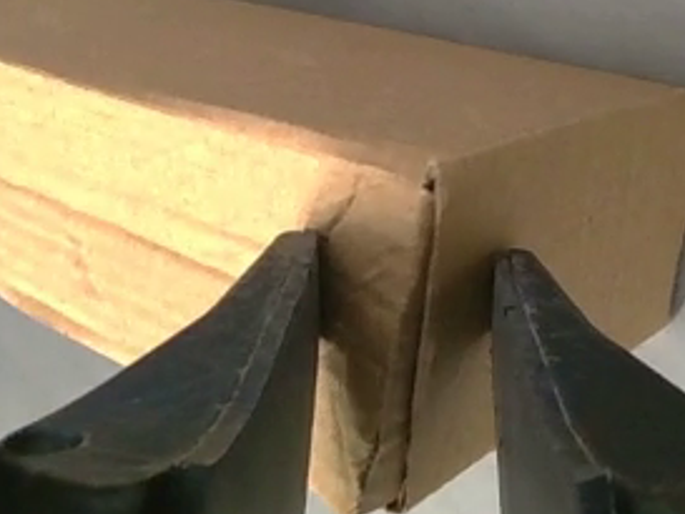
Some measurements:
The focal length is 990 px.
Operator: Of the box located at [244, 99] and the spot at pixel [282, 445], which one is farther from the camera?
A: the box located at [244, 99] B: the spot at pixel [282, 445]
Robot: A: the box located at [244, 99]
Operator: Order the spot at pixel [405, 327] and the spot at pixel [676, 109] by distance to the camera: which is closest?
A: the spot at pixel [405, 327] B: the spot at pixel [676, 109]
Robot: A: the spot at pixel [405, 327]
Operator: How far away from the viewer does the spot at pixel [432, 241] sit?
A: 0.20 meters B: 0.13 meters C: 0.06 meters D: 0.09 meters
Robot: B: 0.13 meters
